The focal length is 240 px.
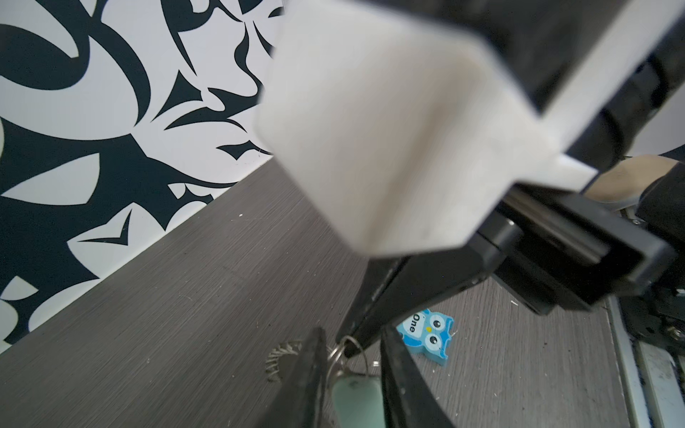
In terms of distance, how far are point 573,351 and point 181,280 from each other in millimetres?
551

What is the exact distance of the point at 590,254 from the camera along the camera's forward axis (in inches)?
3.00

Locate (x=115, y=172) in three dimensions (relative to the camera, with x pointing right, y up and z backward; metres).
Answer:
(-0.427, 0.055, -0.432)

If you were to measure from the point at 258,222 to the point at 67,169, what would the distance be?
0.981 ft

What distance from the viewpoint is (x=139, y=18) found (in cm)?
41.4

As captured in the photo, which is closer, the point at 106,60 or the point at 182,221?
the point at 106,60

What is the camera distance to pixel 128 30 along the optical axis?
0.407m

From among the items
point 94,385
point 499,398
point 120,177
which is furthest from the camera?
point 120,177

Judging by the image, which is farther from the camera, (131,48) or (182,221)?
(182,221)

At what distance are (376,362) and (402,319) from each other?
0.218 metres

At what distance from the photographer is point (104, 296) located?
392mm

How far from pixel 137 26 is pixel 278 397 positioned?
0.601 m

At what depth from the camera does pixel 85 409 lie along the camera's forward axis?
278 mm

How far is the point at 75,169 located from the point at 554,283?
61.5 centimetres

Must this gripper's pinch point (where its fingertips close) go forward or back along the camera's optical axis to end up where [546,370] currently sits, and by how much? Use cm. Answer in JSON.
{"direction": "forward", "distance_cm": 16.2}

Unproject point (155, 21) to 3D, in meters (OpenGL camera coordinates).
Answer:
(-0.356, 0.310, -0.433)

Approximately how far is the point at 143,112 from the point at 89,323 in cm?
34.1

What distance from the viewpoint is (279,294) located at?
0.359m

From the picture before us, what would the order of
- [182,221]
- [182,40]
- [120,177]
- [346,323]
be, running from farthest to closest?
[182,221] → [182,40] → [120,177] → [346,323]

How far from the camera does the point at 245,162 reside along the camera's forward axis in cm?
65.7

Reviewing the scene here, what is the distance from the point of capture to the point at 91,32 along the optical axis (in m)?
0.372

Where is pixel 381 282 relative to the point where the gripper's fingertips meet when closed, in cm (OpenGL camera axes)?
(1.4, 2.0, -0.8)

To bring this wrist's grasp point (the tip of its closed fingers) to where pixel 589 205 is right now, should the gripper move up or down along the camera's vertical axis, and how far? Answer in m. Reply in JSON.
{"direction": "up", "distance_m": 0.050}

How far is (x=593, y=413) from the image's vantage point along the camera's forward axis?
0.746 ft

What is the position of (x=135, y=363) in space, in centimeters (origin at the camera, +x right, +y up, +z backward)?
(-28.0, -19.3, -30.9)

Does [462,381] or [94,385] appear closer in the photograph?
[462,381]

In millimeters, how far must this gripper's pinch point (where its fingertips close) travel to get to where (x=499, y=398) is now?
251
